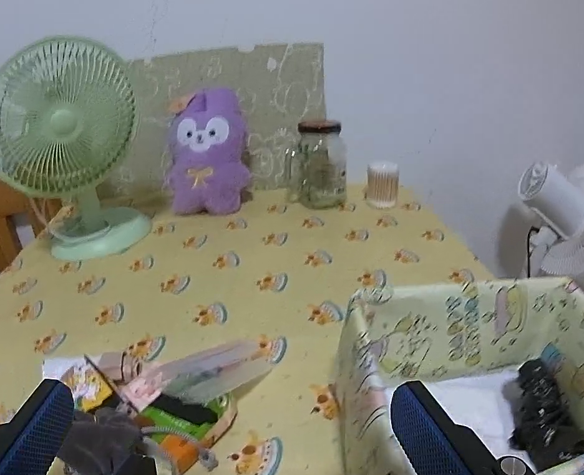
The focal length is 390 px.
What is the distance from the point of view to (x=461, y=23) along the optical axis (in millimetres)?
637

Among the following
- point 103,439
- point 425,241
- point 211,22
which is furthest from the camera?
point 211,22

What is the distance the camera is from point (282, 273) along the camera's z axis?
1.514 ft

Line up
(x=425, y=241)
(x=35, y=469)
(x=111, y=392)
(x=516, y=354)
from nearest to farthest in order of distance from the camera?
(x=35, y=469) → (x=111, y=392) → (x=516, y=354) → (x=425, y=241)

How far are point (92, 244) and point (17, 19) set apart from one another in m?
0.517

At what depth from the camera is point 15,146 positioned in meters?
0.376

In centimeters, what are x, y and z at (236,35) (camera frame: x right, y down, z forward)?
(-8.7, -36.7, 62.3)

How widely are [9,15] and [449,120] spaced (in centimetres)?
91.7

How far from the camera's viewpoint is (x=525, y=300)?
0.830ft

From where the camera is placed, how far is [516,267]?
0.888 m

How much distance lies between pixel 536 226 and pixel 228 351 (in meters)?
0.701

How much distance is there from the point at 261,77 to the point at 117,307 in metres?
0.477

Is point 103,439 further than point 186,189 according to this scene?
No

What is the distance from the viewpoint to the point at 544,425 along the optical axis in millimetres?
204

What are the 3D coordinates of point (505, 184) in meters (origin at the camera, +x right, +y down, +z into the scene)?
(0.499, -0.130, 0.790)

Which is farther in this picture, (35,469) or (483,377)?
(483,377)

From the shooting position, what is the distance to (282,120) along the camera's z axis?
69.8 centimetres

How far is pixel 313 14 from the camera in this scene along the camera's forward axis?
61.9 cm

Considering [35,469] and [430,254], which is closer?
[35,469]

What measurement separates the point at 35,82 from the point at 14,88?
28mm

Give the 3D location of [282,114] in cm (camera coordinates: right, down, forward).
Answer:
(-1.3, -23.0, 69.3)

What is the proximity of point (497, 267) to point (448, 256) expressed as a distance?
50.3cm

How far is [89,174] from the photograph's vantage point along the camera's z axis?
0.457 metres
